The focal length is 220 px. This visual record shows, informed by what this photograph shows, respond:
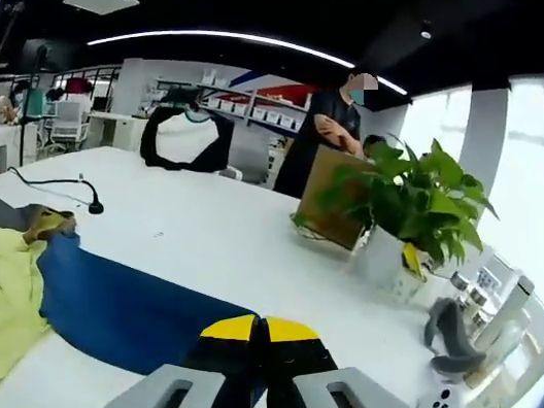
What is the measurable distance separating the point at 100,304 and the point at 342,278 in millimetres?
443

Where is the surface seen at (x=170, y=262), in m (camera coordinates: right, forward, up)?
(-0.163, 0.314, -0.093)

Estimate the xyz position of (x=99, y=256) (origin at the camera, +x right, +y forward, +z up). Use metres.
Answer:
(-0.258, 0.243, -0.074)

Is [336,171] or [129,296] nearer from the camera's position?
[129,296]

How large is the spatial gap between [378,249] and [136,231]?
0.50m

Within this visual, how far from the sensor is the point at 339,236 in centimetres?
60.8

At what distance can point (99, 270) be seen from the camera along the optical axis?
8.65 inches

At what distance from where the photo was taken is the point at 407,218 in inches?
13.64

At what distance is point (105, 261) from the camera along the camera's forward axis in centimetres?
24.0

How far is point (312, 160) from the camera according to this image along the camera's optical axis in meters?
1.31

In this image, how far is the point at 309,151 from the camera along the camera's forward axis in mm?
1307

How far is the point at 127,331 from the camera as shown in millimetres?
168

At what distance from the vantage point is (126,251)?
291mm

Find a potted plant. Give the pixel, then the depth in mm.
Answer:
[407,203], 354 mm

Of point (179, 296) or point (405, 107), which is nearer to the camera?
point (179, 296)

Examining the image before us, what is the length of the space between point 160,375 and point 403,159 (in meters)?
0.50

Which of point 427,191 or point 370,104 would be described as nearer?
point 427,191

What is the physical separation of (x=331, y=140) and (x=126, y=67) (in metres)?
6.44
